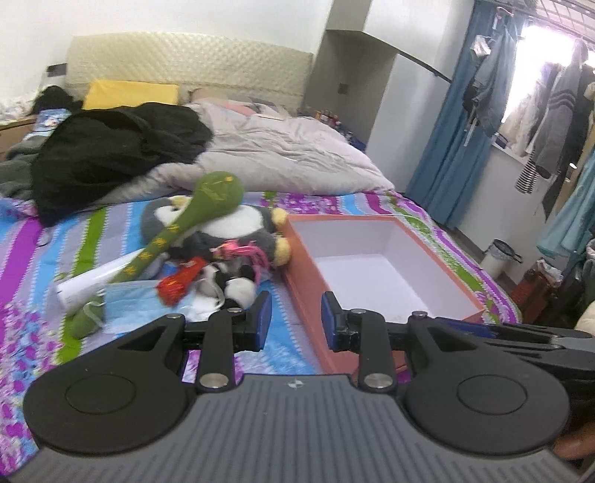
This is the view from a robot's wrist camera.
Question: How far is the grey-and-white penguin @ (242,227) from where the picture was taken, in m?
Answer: 0.537

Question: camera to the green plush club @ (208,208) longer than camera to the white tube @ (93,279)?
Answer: Yes

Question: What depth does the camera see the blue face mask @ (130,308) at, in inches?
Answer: 15.6

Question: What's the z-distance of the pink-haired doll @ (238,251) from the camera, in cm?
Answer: 48.4

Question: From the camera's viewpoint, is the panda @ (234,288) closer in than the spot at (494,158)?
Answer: Yes

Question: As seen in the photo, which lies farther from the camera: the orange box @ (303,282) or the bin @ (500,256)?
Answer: bin

